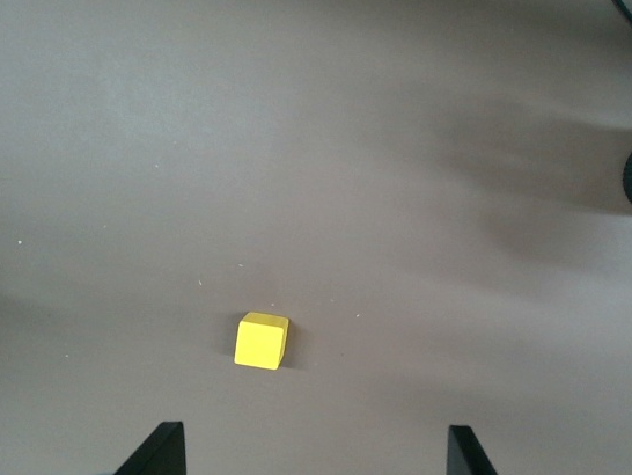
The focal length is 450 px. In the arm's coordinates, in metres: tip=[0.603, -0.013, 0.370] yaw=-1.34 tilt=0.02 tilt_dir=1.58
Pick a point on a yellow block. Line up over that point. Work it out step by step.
Yellow block: at (263, 331)
Going straight down, the gripper lands at: (343, 287)
Gap right in the picture ≈ -0.088 m
Gap up in the picture ≈ -0.041 m
Picture right, in the arm's axes = (cos(yaw), sin(yaw)) = (cos(-1.34), sin(-1.34)) = (0.229, -0.973)
Picture up, in the arm's axes = (-sin(yaw), cos(yaw)) = (0.973, 0.229)
Move = gap right · picture right + gap up · picture up = -0.088 · (0.229, -0.973) + (-0.041) · (0.973, 0.229) = (-0.060, 0.076) m
Target = tip + move = (0.603, -0.013) + (-0.060, 0.076) = (0.543, 0.063) m
Distance to move = √((-0.060)² + 0.076²) = 0.097 m
Lined up before the move (within 0.02 m)? 0.097 ≥ 0.02, so no
